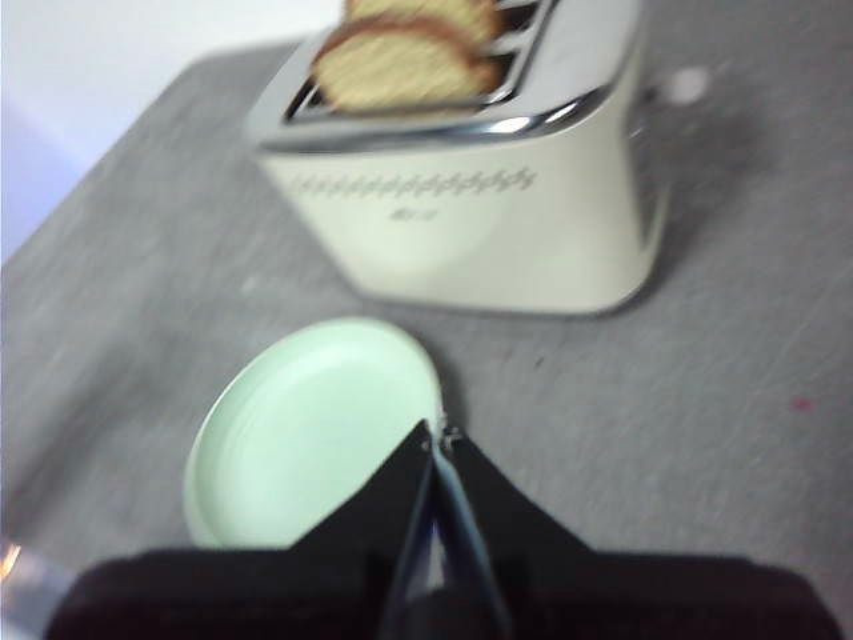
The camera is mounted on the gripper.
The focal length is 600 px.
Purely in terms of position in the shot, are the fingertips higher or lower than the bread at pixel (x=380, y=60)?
lower
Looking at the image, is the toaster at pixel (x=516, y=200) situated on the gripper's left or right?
right
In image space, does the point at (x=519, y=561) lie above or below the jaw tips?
below
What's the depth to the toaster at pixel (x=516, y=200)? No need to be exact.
about 339 millimeters
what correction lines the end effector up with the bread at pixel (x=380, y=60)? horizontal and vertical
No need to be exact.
left by 31 millimeters / up by 85 millimeters
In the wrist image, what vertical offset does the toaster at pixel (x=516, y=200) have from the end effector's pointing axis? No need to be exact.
up by 12 millimeters
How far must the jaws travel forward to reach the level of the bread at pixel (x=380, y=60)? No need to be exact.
about 256 millimeters
